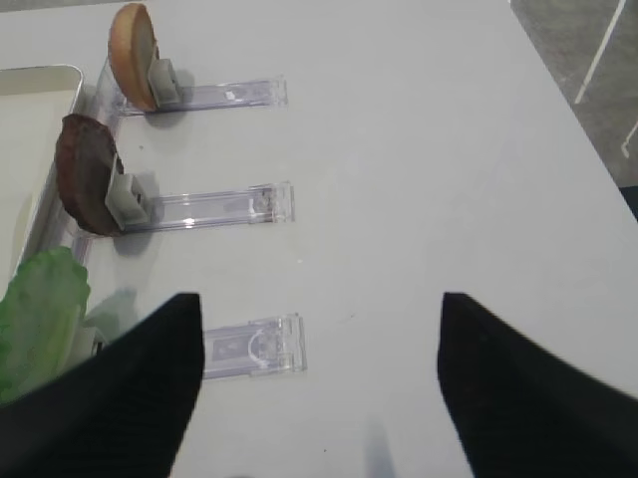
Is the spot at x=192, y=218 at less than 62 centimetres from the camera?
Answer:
yes
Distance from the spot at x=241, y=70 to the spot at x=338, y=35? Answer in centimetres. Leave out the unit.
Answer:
12.2
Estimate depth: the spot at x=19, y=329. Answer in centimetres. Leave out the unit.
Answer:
25.3
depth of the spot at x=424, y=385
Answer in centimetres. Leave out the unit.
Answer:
31.7
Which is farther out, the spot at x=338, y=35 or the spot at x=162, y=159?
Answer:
spot at x=338, y=35
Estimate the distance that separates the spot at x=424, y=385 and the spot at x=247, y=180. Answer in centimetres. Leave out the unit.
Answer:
22.4
